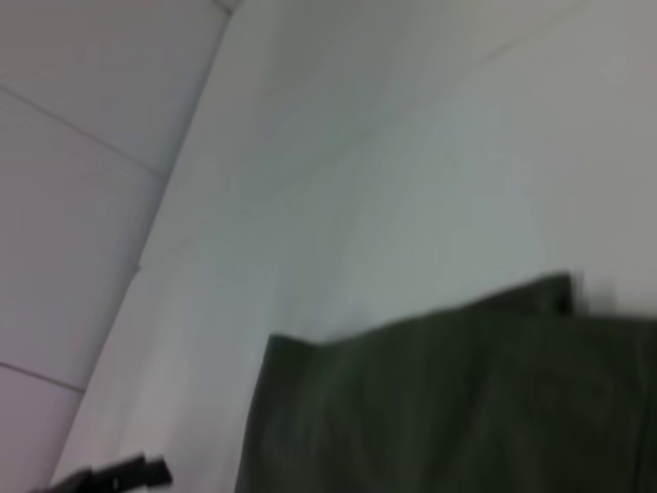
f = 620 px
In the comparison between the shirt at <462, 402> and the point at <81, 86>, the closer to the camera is the shirt at <462, 402>.
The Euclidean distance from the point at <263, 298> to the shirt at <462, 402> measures 0.330m.
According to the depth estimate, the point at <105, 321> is 0.971m from the camera.
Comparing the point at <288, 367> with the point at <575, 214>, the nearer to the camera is the point at <575, 214>.
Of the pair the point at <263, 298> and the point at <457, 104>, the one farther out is the point at <263, 298>.
